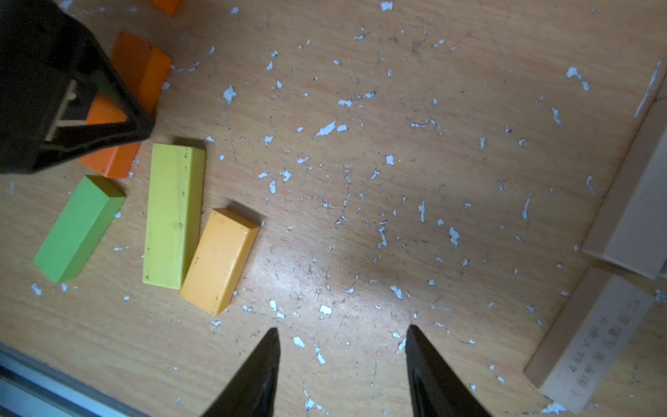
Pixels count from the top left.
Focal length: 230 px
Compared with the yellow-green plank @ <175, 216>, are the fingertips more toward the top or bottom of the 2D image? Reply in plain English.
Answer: The fingertips are nearer the bottom of the 2D image than the yellow-green plank @ <175, 216>.
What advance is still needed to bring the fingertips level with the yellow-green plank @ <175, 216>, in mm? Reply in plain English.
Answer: Looking down the gripper's axis, the fingertips are behind the yellow-green plank @ <175, 216> by 72 mm.
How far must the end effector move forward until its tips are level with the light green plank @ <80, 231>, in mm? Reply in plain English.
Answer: To be level with the light green plank @ <80, 231>, the gripper must still advance 77 mm.
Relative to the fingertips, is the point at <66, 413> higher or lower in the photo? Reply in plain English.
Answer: The point at <66, 413> is lower in the photo.
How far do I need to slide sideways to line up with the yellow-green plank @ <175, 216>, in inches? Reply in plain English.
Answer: Relative to the jaws, the side-to-side position of the yellow-green plank @ <175, 216> is 4.2 in to the left.
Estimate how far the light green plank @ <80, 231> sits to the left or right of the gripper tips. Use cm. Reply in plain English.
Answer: The sideways correction needed to align the end effector with the light green plank @ <80, 231> is 18.3 cm to the left.
